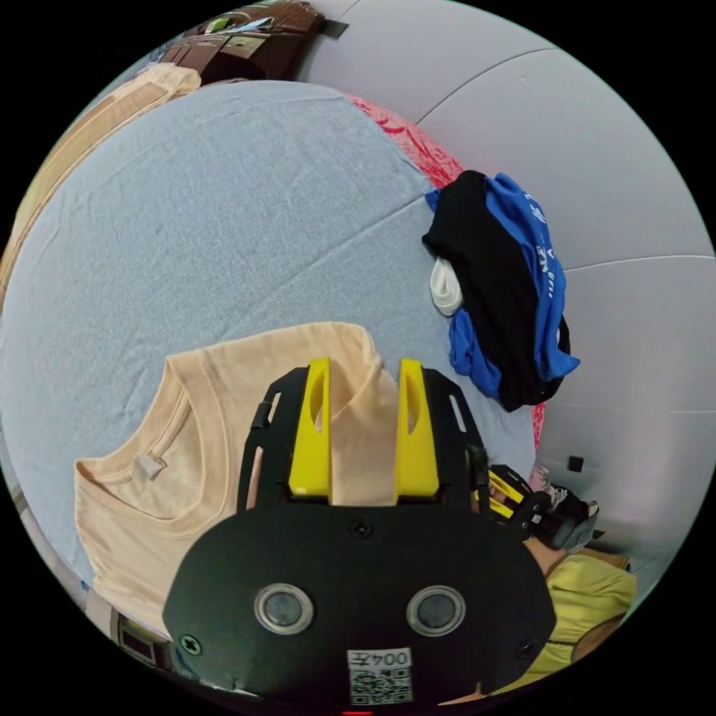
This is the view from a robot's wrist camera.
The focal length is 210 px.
Distance, pixel 291,256 to pixel 225,332, in mm?
About 109 mm.

Let me know the depth of pixel 225,332. (Unit: mm)
Pixel 225,332 sits about 182 mm away.

Work out how far pixel 496,424 is from the camera's viewpoint. (Unit: mm)
It's roughly 407 mm from the lens.

Could you figure out which of pixel 209,394 and pixel 309,205 is farther away?
My answer is pixel 309,205.

Please tell me the depth of pixel 512,405 as seen from the camera. (Unit: mm)
Looks like 400 mm.

So how far is pixel 512,405 from pixel 496,424, in mm?
Estimated: 58 mm.

Please tell me the depth of pixel 193,230 as seen from the camera. (Unit: mm)
Around 156 mm.

Where along the depth axis is pixel 291,256, counting from the camera, in mm?
210 mm.

